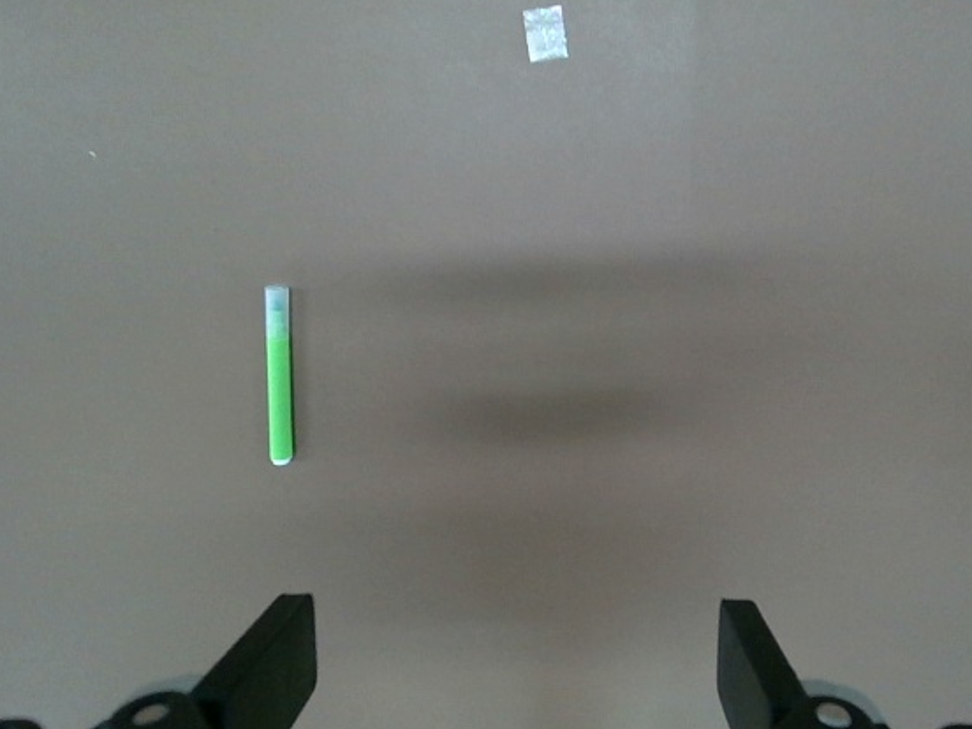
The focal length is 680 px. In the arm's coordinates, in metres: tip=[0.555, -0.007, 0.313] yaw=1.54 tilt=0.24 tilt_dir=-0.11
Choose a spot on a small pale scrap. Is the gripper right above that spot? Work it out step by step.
Small pale scrap: pixel (546, 39)
Going straight down, the gripper lands at: (555, 295)
Error right in the picture ≈ -0.002 m
Error up in the picture ≈ 0.160 m
Picture right, in the arm's axes = (cos(yaw), sin(yaw)) = (cos(1.54), sin(1.54)) = (0.031, 1.000)
Picture up, in the arm's axes = (-sin(yaw), cos(yaw)) = (-1.000, 0.031)
Move = error right × picture right + error up × picture up = -0.002 × (0.031, 1.000) + 0.160 × (-1.000, 0.031) = (-0.160, 0.003) m
Target = tip + move = (0.555, -0.007) + (-0.160, 0.003) = (0.395, -0.004) m
Length of the move = √((-0.160)² + 0.003²) = 0.160 m
Lined up (within 0.02 m)? 0.160 ≥ 0.02, so no
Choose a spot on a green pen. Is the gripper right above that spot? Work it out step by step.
Green pen: pixel (280, 395)
Going straight down, the gripper lands at: (555, 295)
Error right in the picture ≈ -0.195 m
Error up in the picture ≈ -0.067 m
Picture right, in the arm's axes = (cos(yaw), sin(yaw)) = (cos(1.54), sin(1.54)) = (0.031, 1.000)
Picture up, in the arm's axes = (-sin(yaw), cos(yaw)) = (-1.000, 0.031)
Move = error right × picture right + error up × picture up = -0.195 × (0.031, 1.000) + (-0.067) × (-1.000, 0.031) = (0.061, -0.197) m
Target = tip + move = (0.555, -0.007) + (0.061, -0.197) = (0.616, -0.204) m
Length of the move = √(0.061² + (-0.197)²) = 0.206 m
Lined up (within 0.02 m)? 0.206 ≥ 0.02, so no
